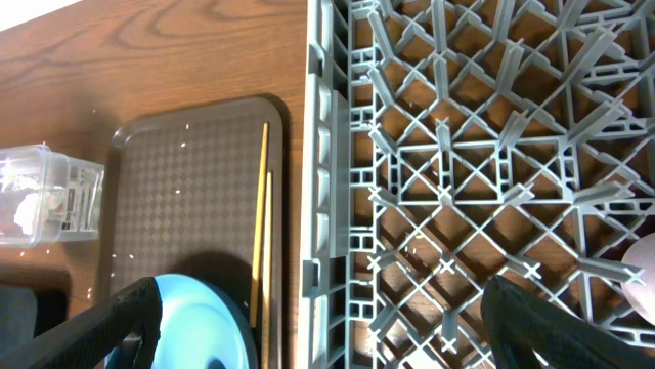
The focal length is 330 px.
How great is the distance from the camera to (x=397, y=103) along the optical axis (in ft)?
1.157

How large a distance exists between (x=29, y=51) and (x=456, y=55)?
0.791m

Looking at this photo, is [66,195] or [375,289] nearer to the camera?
[375,289]

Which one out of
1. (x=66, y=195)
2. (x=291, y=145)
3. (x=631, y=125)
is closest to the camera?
(x=631, y=125)

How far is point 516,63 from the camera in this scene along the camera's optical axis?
25.2 centimetres

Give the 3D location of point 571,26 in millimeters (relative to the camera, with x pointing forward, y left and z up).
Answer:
(289, -217, 138)

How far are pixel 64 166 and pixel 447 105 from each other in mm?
482

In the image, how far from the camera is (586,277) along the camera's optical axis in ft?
0.867

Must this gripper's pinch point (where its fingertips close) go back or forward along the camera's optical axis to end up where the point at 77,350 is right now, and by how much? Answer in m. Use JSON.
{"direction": "back", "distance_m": 0.030}

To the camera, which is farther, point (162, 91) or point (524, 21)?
point (162, 91)

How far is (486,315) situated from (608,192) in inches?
7.91

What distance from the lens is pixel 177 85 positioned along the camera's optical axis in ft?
1.587

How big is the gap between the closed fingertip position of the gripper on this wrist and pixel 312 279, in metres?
0.187

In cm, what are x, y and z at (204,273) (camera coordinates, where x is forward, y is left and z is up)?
(41.5, 15.1, -11.3)

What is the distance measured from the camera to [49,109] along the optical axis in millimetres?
592

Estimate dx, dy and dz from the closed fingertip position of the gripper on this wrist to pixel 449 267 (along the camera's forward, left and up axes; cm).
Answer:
(16.0, -9.7, -3.0)

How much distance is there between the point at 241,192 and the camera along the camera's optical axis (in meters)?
0.411

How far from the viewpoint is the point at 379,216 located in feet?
1.098

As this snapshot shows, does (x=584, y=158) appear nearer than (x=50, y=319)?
Yes

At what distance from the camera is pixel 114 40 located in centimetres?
55.3

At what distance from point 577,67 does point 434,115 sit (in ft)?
0.392

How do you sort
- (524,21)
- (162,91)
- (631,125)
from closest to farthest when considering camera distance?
(631,125) < (524,21) < (162,91)

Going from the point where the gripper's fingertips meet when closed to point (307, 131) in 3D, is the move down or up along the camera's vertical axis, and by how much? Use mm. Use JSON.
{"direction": "up", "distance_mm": 78}

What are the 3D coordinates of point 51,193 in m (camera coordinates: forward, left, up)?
(0.416, 0.345, -0.013)

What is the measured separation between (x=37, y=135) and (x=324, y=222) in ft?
2.000

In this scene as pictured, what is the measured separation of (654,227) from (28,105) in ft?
2.985

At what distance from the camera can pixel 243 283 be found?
0.392 m
